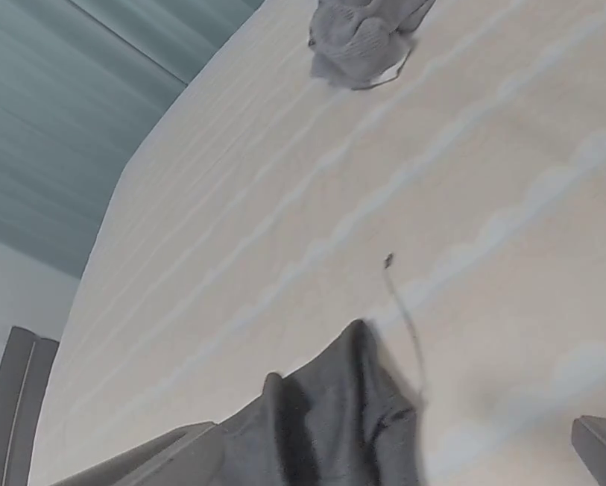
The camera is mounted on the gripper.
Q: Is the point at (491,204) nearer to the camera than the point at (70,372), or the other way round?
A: The point at (491,204)
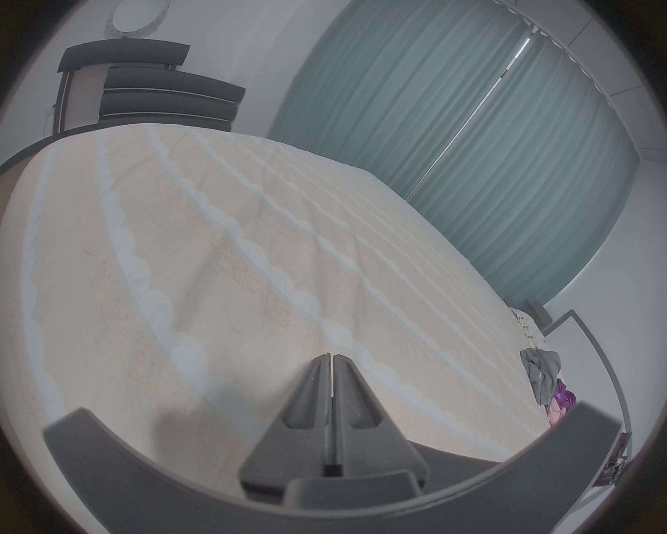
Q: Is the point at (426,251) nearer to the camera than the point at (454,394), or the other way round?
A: The point at (454,394)
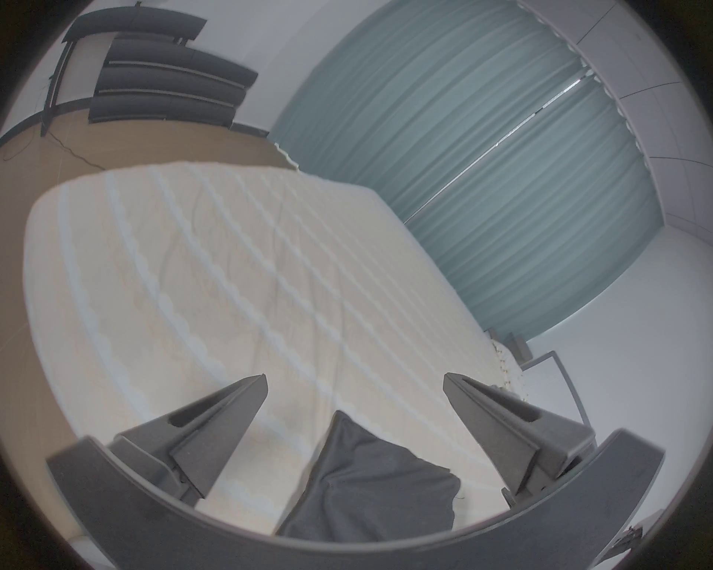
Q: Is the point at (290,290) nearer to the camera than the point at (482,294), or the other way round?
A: The point at (290,290)
